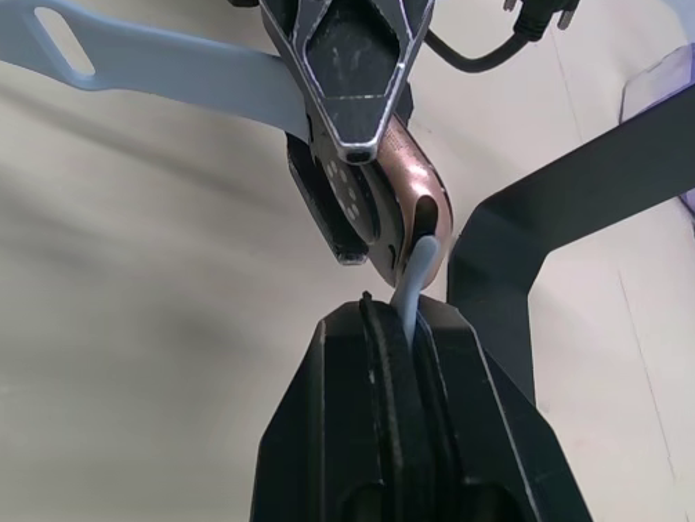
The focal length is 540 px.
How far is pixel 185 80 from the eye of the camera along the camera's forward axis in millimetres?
107

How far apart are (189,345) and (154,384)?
0.016 metres

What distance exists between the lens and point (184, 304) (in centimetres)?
16.4

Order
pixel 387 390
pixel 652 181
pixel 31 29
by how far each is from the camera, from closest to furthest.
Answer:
pixel 387 390
pixel 31 29
pixel 652 181

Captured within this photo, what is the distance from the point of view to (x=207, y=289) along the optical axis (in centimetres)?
17.1

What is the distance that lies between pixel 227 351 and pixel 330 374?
0.345ft

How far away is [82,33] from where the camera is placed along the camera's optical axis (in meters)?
0.109

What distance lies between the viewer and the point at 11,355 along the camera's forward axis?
0.132m

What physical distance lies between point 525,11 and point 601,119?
307 millimetres

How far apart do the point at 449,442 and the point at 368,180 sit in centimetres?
4.4

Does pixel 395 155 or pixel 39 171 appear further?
pixel 39 171

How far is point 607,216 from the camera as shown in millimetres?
243

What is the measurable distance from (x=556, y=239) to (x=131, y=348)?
0.199 metres

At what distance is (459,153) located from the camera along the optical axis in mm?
299

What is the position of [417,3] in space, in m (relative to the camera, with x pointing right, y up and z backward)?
(0.011, 0.039, -0.082)

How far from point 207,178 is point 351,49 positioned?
11.9 centimetres

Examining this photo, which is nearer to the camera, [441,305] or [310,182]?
[441,305]

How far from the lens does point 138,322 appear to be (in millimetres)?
153

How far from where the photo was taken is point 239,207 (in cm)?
19.3

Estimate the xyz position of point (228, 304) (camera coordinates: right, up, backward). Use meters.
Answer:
(-0.038, -0.014, -0.174)

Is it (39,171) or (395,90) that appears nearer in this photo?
(395,90)

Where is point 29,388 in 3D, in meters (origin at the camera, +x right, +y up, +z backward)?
(-0.079, -0.032, -0.132)

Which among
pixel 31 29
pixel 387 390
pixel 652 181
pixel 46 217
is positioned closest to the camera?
pixel 387 390
